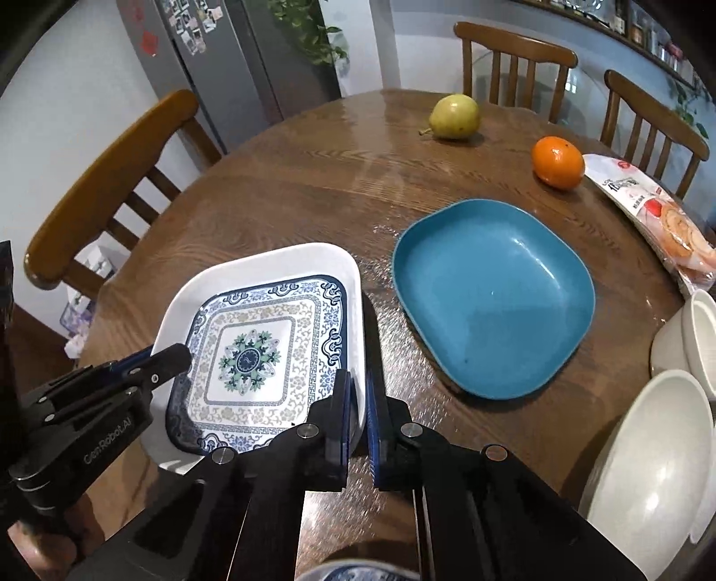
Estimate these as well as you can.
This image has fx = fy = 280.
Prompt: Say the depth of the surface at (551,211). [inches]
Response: approximately 8.0 in

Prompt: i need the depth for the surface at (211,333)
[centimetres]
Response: approximately 17.5 cm

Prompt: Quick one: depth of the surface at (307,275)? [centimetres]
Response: approximately 18.1 cm

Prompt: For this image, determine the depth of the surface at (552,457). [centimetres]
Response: approximately 11.6 cm

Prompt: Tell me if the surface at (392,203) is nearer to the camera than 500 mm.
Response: yes

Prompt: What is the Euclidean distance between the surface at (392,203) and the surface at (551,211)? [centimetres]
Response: approximately 15.6 cm

